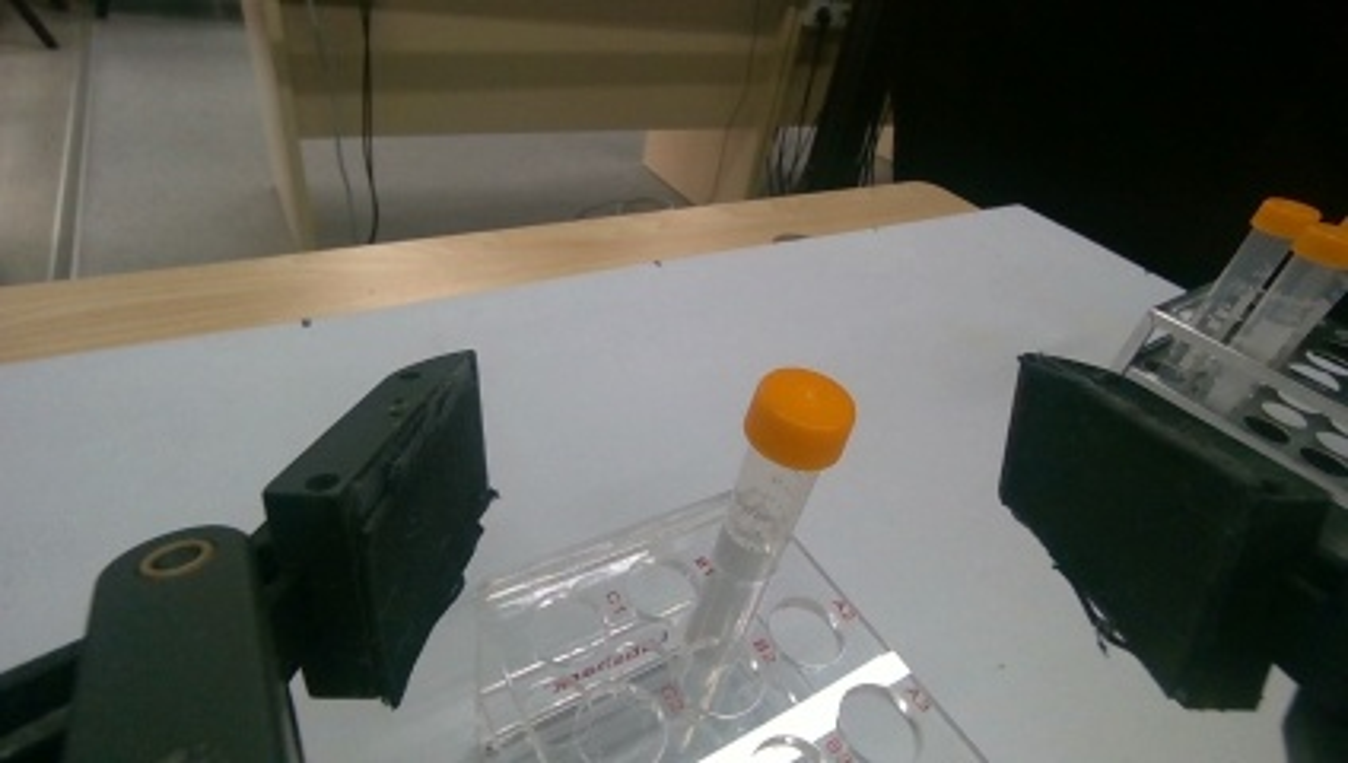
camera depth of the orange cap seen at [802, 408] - 13.7 cm.
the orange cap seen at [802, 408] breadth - 1.9 cm.
